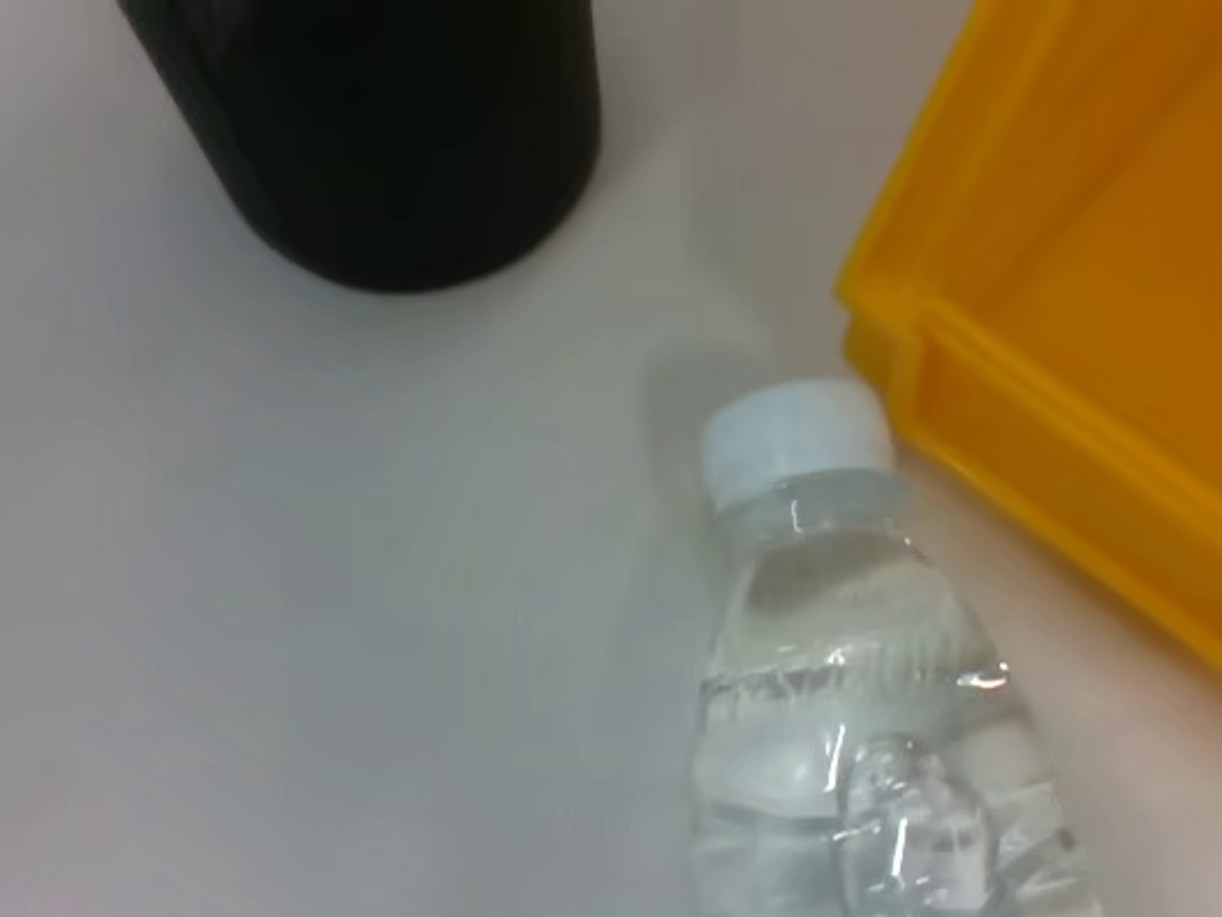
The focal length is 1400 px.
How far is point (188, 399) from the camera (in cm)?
27.4
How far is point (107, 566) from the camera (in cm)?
26.3
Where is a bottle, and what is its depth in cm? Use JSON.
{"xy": [406, 144], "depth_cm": 23.6}
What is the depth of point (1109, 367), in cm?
27.9
